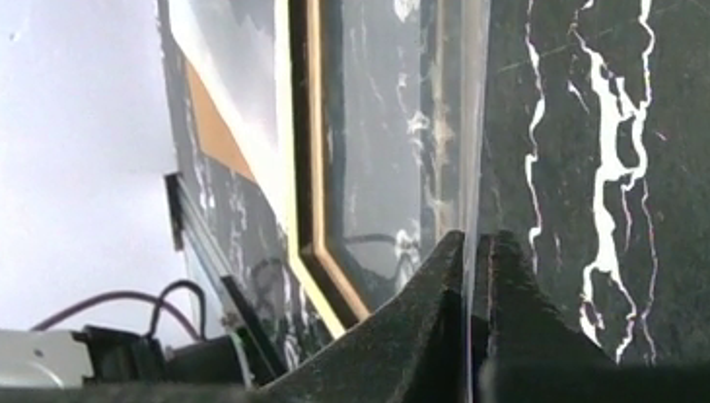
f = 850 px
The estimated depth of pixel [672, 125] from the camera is 19.3cm.
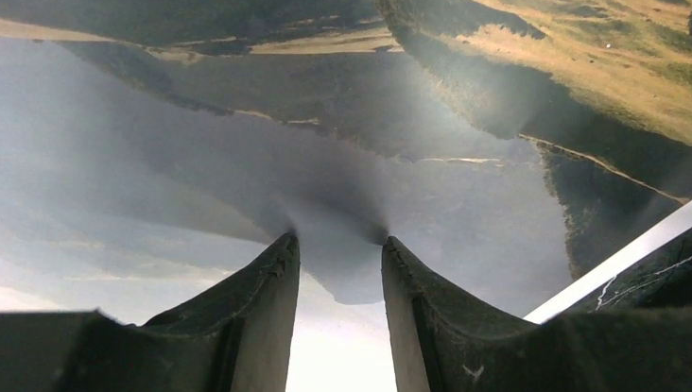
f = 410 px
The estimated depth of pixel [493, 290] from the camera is 17.7cm.
